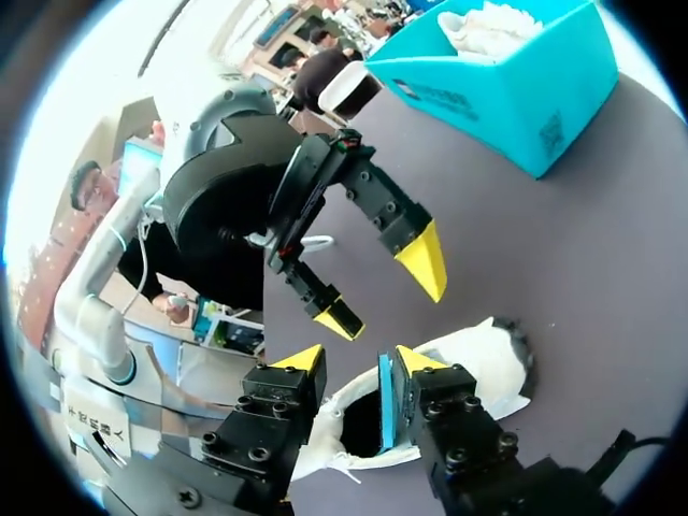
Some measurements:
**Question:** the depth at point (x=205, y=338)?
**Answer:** Around 1.869 metres

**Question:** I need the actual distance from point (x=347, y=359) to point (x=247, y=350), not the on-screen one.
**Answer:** Around 2.439 metres

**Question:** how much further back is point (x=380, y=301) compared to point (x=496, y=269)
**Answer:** Around 0.103 metres

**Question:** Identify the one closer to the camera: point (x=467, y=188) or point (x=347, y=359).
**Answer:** Point (x=467, y=188)

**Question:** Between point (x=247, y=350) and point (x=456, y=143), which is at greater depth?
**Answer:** Point (x=247, y=350)

